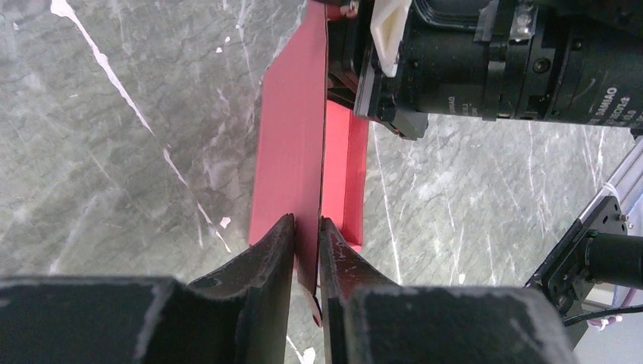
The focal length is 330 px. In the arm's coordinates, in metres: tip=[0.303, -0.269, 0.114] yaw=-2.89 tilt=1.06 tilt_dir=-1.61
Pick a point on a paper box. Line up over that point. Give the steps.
Paper box: at (292, 145)
Going straight down, the gripper lands at: (252, 220)
Offset right in the image ≈ -0.003 m
Offset up in the image ≈ 0.038 m
Image right, in the arm's axes = (cos(yaw), sin(yaw)) = (cos(-2.89), sin(-2.89)) = (-0.969, -0.249)
Image up, in the arm's axes = (-sin(yaw), cos(yaw)) = (0.249, -0.969)
Move = offset right × image right + offset up × image up = -0.003 × (-0.969, -0.249) + 0.038 × (0.249, -0.969) = (0.012, -0.036) m
New position = tip + move = (0.303, -0.269) + (0.012, -0.036) = (0.315, -0.305) m
Length of the move = √(0.012² + (-0.036)²) = 0.038 m
Lined up before moving (within 0.02 m)? 0.038 ≥ 0.02, so no
